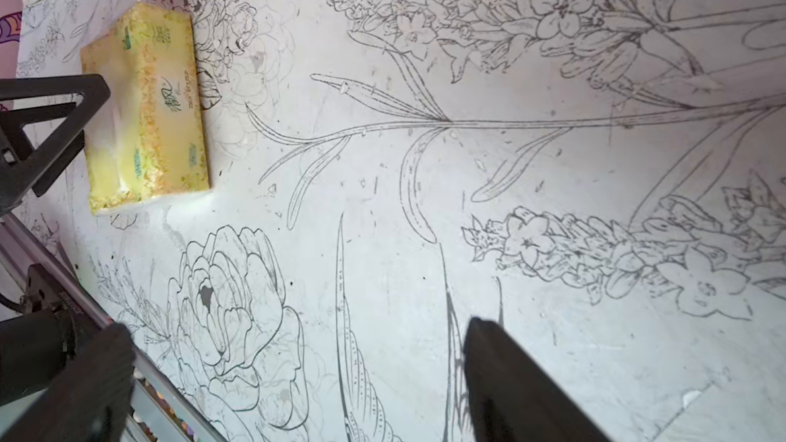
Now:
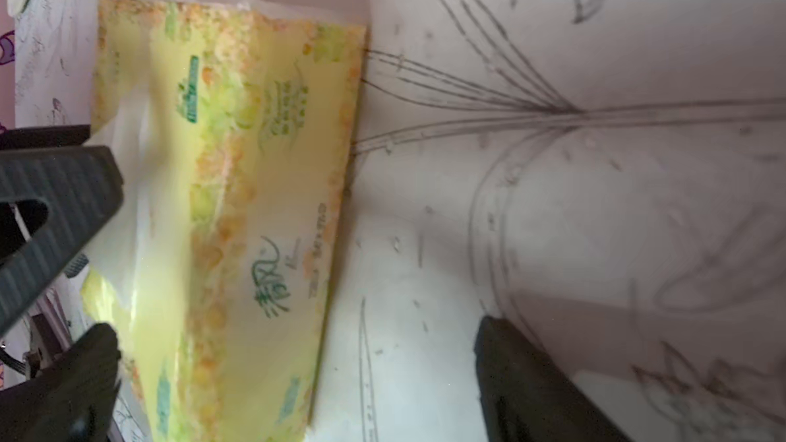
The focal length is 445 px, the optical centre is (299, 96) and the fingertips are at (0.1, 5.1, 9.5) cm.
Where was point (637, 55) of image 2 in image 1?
[472, 100]
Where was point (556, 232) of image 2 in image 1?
[436, 173]
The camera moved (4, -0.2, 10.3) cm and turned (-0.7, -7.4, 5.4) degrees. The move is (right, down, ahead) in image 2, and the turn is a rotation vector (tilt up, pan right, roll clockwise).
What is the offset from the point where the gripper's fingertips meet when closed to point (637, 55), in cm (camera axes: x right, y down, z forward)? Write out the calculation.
Match in image 1: (472, 100)
Lens distortion: small
Corrected for the turn = (472, 100) rotated by (0.7, 7.4, -5.4) degrees = (541, 75)
Shift in x = 541 - 637 = -96 px
Pixels from centre = 541 - 299 = 242 px
Depth = (focal length * move right - pixels from centre * move ahead) / shift = (445 * 4 - 242 * 10.3) / (-96) = (1780 - 2492.6) / (-96) = -712.6 / (-96) = 7.4 cm
Right of the camera = (x - centre x) * depth / focal length = (637 - 299) * 7.4 / 445 = 5.6 cm
Down from the camera = (y - centre y) * depth / focal length = (55 - 96) * 7.4 / 445 = -0.7 cm
From the fingertips = (right, down, depth) - fingertips = (5.6, -0.7, 7.4) - (0.1, 5.1, 9.5) = (5.5, -5.8, -2.1) cm
Is that point where the fingertips would close? no
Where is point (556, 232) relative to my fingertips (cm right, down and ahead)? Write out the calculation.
Match in image 1: (436, 173)
Lens distortion: small
Corrected for the turn = (436, 173) rotated by (0.7, 7.4, -5.4) degrees = (508, 155)
Shift in y = 155 - 232 = -77 px
Pixels from centre = 155 - 96 = 59 px
Depth = (focal length * move down - pixels from centre * move ahead) / shift = (445 * (-0.2) - 59 * 10.3) / (-77) = (-89 - 607.7) / (-77) = -696.7 / (-77) = 9.0 cm
Right of the camera ~ 5.2 cm
Down from the camera ~ 2.6 cm
From the fingertips = (right, down, depth) - fingertips = (5.2, 2.6, 9.0) - (0.1, 5.1, 9.5) = (5.1, -2.5, -0.5) cm
Is that point where the fingertips would close? no
